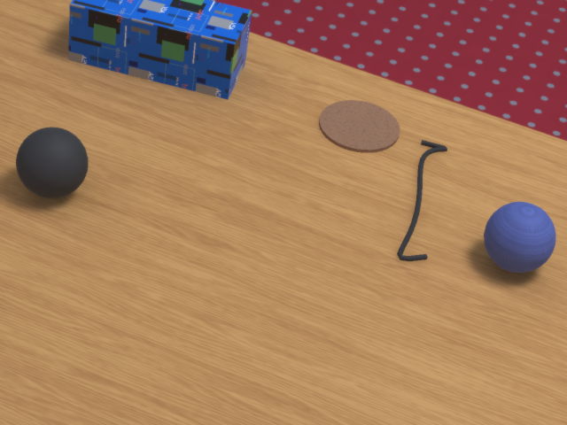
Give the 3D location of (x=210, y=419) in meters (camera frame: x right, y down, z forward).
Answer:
(-0.059, 0.168, 1.083)

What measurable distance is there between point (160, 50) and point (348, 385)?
1.486 feet

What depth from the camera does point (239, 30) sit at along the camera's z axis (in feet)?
4.56

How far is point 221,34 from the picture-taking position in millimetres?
1381

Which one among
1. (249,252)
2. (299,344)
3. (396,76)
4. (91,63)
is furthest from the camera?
(396,76)

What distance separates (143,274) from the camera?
1200 mm

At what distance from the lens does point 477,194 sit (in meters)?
1.35

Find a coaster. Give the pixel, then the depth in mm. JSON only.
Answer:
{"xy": [359, 126], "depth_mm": 1404}

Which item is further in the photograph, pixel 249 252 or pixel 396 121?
pixel 396 121

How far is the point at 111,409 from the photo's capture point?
1.08 meters

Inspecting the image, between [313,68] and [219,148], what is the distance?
18.7 cm

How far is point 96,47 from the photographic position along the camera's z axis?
1.42 meters

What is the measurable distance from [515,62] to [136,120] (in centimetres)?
160.3

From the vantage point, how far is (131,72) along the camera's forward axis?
4.673ft

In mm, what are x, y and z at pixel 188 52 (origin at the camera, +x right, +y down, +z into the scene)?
(-99, -166, 1391)

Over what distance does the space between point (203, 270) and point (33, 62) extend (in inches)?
14.04

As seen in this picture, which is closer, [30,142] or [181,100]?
[30,142]

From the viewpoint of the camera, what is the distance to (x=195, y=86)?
141.6cm
